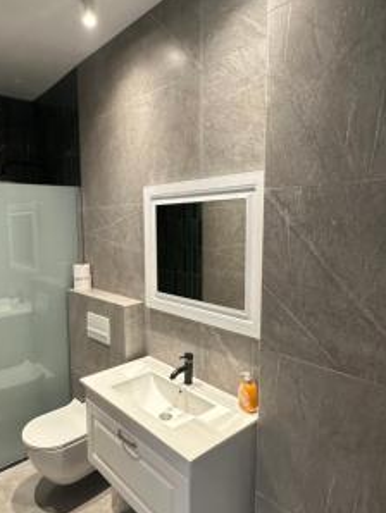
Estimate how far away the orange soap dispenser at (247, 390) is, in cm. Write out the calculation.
Edge pixels: (247, 371), (247, 413)
Actual size ~ 16.7 cm
Size in pixels = 413 - 371 = 42 px
Focal length ~ 350 px
Depth = focal length * actual size / size in pixels = 350 * 16.7 / 42 = 139.2 cm
